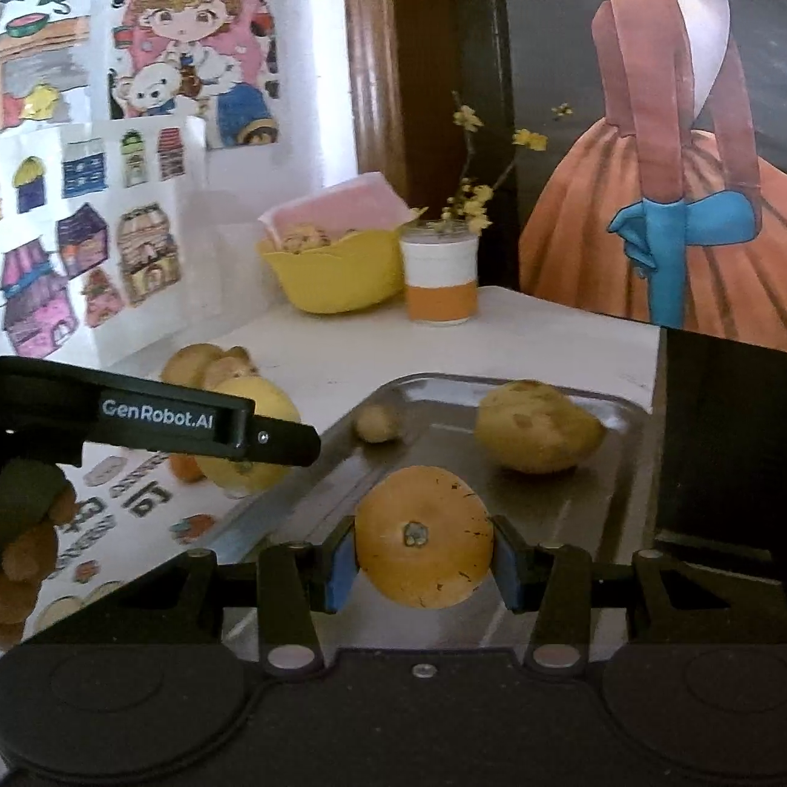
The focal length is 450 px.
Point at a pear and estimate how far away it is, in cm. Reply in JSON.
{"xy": [534, 427], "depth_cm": 23.1}
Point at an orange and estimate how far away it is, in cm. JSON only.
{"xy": [424, 536], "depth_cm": 11.4}
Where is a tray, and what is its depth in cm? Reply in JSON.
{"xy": [625, 484], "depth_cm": 23.5}
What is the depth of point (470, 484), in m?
0.263
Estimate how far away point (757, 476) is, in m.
0.731
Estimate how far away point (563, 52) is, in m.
0.532
